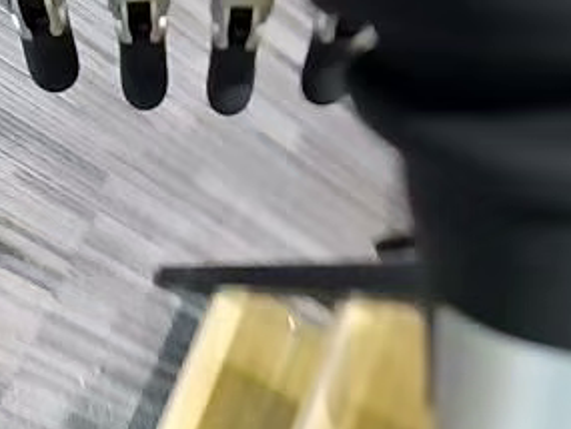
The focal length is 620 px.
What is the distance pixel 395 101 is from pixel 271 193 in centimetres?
69.7

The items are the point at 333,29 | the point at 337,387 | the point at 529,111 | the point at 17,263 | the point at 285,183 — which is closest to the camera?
the point at 529,111

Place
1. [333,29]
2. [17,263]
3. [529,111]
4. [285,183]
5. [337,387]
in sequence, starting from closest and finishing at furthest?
1. [529,111]
2. [333,29]
3. [337,387]
4. [17,263]
5. [285,183]

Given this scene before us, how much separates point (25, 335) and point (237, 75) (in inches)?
20.20

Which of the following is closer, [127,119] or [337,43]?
[337,43]

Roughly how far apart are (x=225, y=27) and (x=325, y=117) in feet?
2.178

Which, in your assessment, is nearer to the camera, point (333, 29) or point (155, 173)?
point (333, 29)

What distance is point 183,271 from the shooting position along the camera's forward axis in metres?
0.627

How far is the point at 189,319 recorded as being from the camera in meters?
0.687

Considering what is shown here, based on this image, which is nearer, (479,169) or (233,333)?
(479,169)

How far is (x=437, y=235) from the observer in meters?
0.063

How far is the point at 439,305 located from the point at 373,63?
25 mm

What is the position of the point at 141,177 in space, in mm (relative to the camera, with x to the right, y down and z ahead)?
(-157, -40, 665)

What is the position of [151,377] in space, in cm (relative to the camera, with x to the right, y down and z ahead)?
(-14.4, 17.4, 66.0)

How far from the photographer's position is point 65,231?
618 mm

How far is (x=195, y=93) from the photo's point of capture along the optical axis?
0.706 meters

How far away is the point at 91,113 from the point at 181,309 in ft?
0.763

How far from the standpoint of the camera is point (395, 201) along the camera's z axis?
0.865 m

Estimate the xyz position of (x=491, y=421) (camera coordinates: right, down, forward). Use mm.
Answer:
(20, 20, 64)

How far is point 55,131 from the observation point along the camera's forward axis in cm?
61.7

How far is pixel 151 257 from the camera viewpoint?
2.188 ft

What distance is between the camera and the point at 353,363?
444mm

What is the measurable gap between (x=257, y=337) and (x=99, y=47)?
344mm
